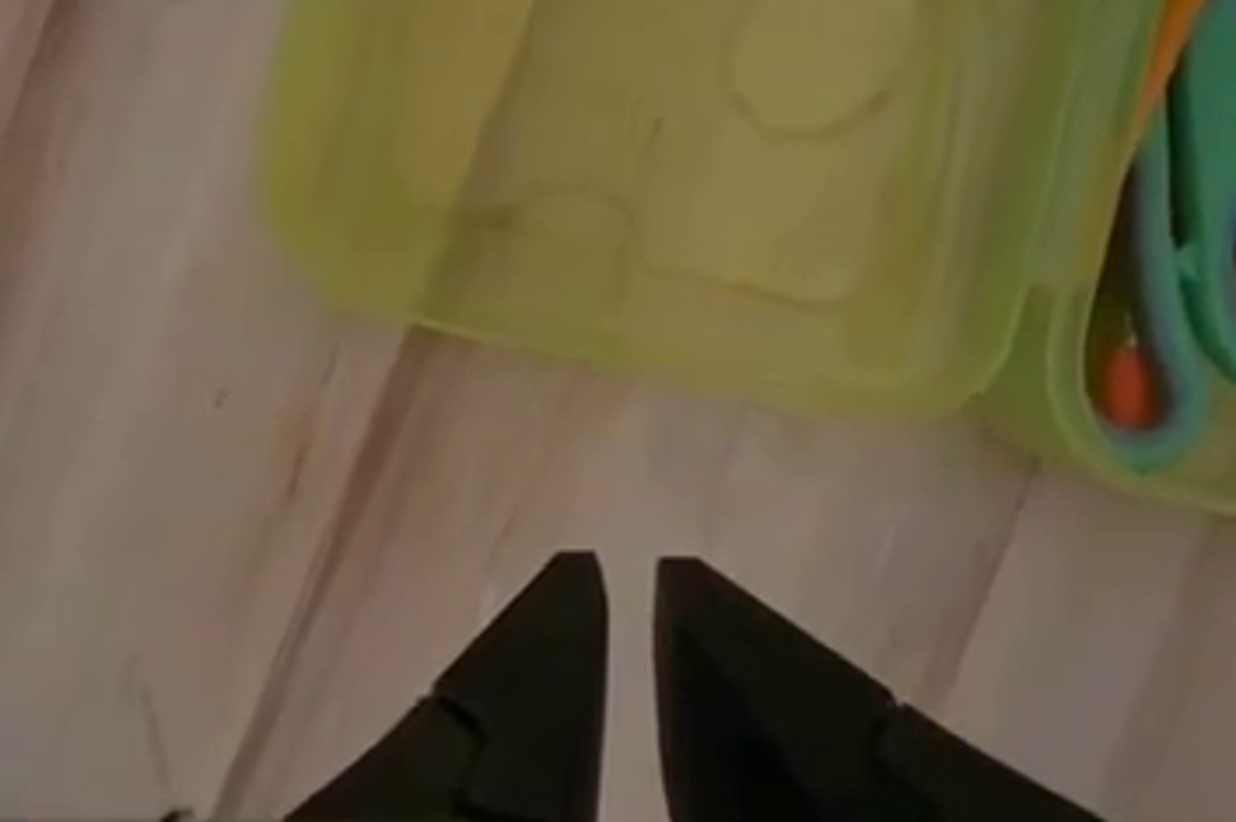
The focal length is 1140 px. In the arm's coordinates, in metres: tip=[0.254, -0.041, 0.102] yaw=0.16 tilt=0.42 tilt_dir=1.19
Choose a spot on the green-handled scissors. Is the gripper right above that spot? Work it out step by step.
Green-handled scissors: pixel (1220, 180)
Where the gripper would land: (466, 530)
Offset right in the image ≈ 0.148 m
Offset up in the image ≈ 0.068 m
Image right, in the arm's axes = (cos(yaw), sin(yaw)) = (cos(0.16), sin(0.16)) = (0.987, 0.159)
Image up, in the arm's axes = (-sin(yaw), cos(yaw)) = (-0.159, 0.987)
Move = offset right × image right + offset up × image up = 0.148 × (0.987, 0.159) + 0.068 × (-0.159, 0.987) = (0.135, 0.091) m
Target = tip + move = (0.254, -0.041) + (0.135, 0.091) = (0.389, 0.050) m
Length of the move = √(0.135² + 0.091²) = 0.163 m
Lined up (within 0.02 m)? 0.163 ≥ 0.02, so no
